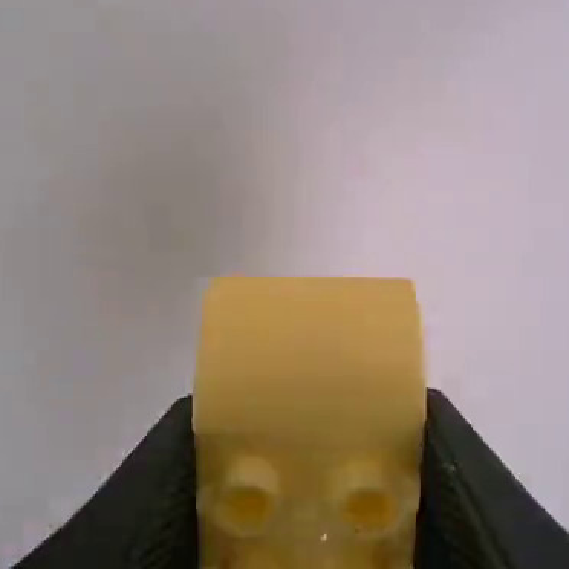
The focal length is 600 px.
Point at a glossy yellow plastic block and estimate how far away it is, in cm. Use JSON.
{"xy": [309, 416], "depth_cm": 7.8}
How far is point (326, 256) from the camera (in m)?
0.182
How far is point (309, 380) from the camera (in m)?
0.079
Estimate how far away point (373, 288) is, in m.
0.089
